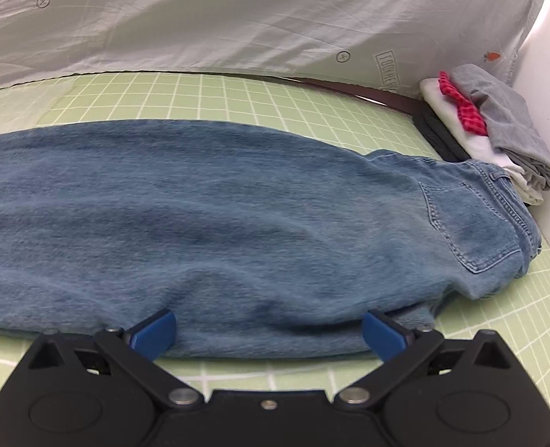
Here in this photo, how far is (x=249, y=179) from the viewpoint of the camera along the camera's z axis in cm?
24.7

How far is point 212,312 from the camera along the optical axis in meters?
0.153

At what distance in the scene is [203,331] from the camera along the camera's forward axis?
14.9cm

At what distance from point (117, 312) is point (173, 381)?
10.6 centimetres

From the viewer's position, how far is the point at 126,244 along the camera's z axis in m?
0.172

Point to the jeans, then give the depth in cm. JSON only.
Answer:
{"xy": [225, 211], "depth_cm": 20.5}

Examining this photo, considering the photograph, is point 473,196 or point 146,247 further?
point 473,196

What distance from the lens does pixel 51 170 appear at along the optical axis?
0.649 ft

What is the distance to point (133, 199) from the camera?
0.189 metres

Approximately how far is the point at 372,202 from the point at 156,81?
376mm

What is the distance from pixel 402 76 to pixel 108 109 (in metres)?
0.564

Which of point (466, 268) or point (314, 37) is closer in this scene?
point (466, 268)

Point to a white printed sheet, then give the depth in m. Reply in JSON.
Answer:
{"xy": [225, 20], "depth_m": 0.412}

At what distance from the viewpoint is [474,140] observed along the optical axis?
0.408m

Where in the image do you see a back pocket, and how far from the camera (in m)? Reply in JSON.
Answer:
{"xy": [468, 226], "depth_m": 0.262}

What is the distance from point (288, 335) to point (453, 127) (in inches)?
20.49

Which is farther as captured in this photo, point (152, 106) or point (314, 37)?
point (314, 37)

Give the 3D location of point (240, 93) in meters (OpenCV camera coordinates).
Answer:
(-0.054, -0.206, 0.424)

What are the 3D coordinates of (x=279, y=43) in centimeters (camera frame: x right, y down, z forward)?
(0.9, -32.8, 45.4)

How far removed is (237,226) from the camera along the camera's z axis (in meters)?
0.200
